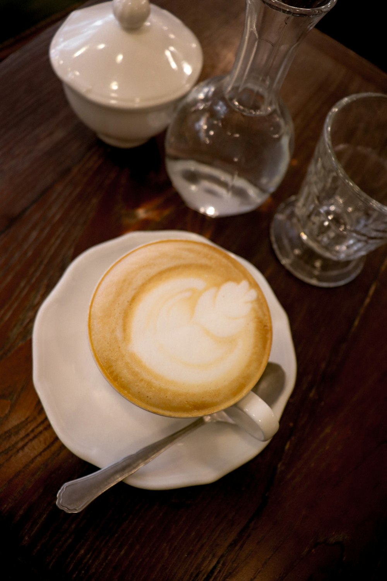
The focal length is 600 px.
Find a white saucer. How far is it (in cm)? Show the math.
Position in the image: (111, 412)
Opposite edges: (39, 310), (234, 468)
Apparent span = √((234 - 39)² + (468 - 310)²) = 251 px
Physical span ≈ 13.6 cm
Distance from the camera = focal length · physical span / apparent span = 600 · 13.6 / 251 = 32.5 cm
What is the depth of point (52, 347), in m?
0.330
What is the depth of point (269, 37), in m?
0.323
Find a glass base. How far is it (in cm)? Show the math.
Position in the image: (305, 254)
Opposite edges: (271, 222), (343, 284)
Apparent span = √((343 - 271)² + (284 - 222)²) = 95 px
Physical span ≈ 6.5 cm
Distance from the camera = focal length · physical span / apparent span = 600 · 6.5 / 95 = 41.1 cm
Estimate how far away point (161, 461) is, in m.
0.320
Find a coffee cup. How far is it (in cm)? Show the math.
Position in the image: (183, 333)
Opposite edges: (113, 263), (277, 427)
Apparent span = √((277 - 113)² + (427 - 263)²) = 232 px
Physical span ≈ 12.1 cm
Distance from the camera = focal length · physical span / apparent span = 600 · 12.1 / 232 = 31.3 cm
